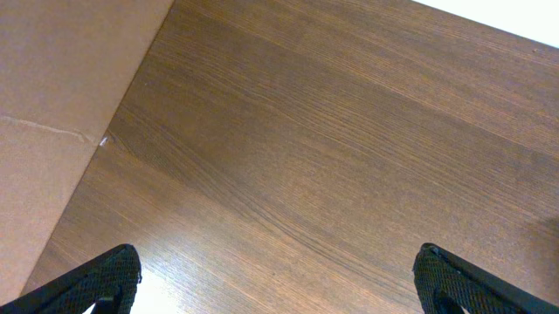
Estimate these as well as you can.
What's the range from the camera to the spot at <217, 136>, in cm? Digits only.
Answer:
47.0
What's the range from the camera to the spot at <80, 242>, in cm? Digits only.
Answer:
48.8
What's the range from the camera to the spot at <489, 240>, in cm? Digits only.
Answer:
38.4
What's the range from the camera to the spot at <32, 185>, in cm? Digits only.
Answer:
46.1
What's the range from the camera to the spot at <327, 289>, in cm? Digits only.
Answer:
41.1
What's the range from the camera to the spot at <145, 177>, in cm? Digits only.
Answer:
48.2
